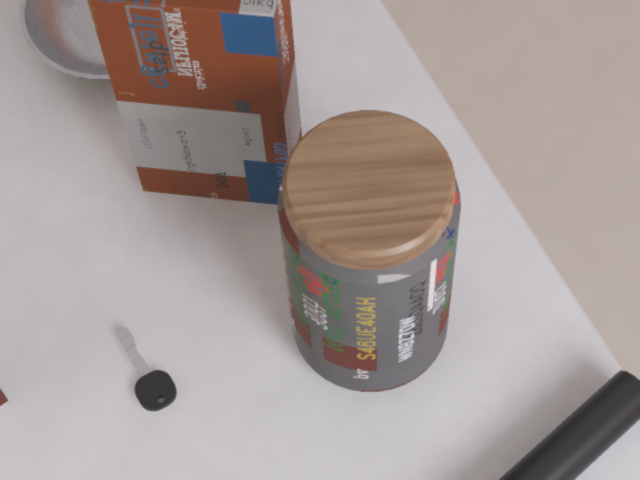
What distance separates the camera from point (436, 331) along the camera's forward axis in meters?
0.658

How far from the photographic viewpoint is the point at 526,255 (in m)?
0.726

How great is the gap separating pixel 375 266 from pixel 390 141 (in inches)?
2.31

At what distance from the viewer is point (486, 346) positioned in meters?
0.701

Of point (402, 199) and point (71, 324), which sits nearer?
point (402, 199)

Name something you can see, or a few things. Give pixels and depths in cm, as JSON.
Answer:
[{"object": "key", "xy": [148, 378], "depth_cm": 69.5}]

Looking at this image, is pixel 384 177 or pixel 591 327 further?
pixel 591 327

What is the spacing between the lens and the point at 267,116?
2.198ft

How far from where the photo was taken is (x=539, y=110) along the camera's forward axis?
1.759m

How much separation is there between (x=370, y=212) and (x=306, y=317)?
0.288 ft

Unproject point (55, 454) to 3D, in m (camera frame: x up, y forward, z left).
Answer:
(-0.110, 0.680, 0.136)

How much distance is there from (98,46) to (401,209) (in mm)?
304

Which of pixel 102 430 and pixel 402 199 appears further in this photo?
pixel 102 430

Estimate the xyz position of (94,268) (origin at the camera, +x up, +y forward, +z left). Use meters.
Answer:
(-0.016, 0.732, 0.125)

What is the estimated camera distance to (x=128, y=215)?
0.748m

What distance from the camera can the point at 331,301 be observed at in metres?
0.601

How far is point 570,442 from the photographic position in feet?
2.122

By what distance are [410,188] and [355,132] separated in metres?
0.038
